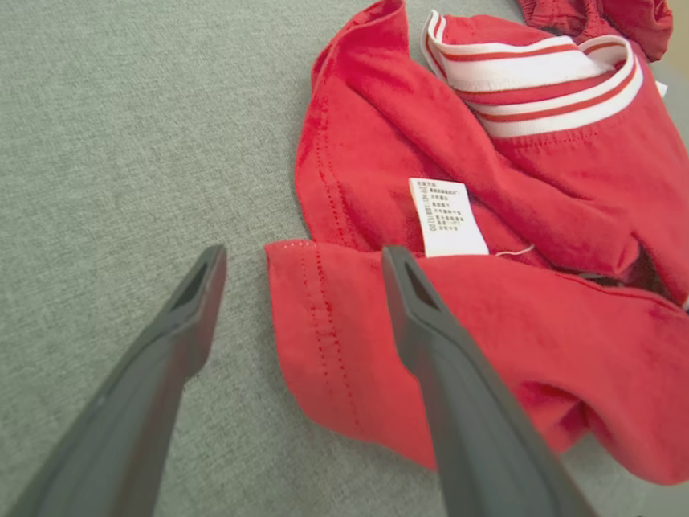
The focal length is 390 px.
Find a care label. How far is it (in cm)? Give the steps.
Location: (446, 218)
Opposite edges: (440, 181), (457, 255)
Apparent size = √((457 − 440)² + (255 − 181)²) = 76 px
Physical size ≈ 2.7 cm
Distance from the camera = focal length × physical size ÷ apparent size = 390 × 2.7 ÷ 76 = 13.9 cm
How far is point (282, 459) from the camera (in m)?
0.11
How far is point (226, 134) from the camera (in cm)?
15.4
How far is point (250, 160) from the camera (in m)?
0.15
